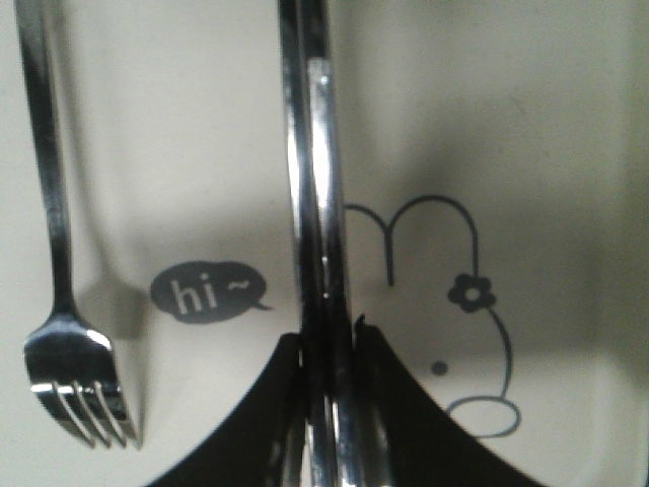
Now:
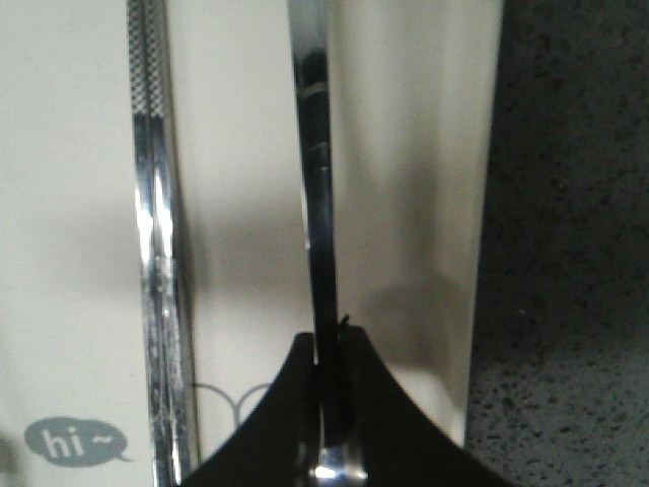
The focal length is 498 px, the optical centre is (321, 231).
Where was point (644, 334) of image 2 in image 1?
out of view
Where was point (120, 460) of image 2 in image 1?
[257, 309]
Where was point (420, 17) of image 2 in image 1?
out of view
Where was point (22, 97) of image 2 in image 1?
out of view
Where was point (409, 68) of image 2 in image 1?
out of view
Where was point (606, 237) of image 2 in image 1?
out of view
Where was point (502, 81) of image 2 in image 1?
out of view
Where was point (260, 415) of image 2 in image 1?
on the gripper
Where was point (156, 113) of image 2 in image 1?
out of view
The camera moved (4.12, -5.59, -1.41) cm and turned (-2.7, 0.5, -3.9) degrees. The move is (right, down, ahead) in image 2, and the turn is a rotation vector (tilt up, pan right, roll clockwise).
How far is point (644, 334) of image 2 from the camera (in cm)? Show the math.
Same point in image 1: out of view, so can't triangulate
Depth by eye ~ 13.3 cm
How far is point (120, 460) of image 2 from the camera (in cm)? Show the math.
Same point in image 1: (257, 309)
Lens distortion: small
Corrected for the turn = (257, 309) rotated by (2.7, -0.5, 3.9) degrees = (249, 281)
Shift in y = 281 - 460 = -179 px
Pixels from centre = 281 - 231 = 50 px
Depth = (focal length * move down - pixels from centre * move ahead) / shift = (498 * (-5.59) - 50 * (-1.41)) / (-179) = (-2783.82 - (-70.5)) / (-179) = -2713.32 / (-179) = 15.2 cm
